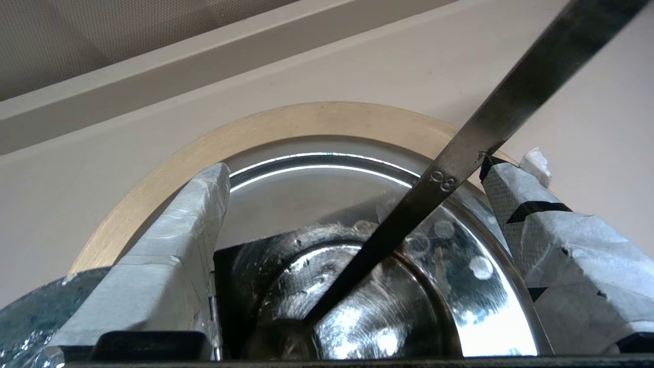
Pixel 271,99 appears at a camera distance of 21.5 centimeters.
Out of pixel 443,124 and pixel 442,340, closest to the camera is pixel 442,340.
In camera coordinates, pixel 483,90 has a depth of 20.1 centimeters.
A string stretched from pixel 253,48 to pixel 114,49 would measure 8.7 centimeters.
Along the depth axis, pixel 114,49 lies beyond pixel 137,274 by 13.3 centimeters.
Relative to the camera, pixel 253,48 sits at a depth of 20.9 centimeters.
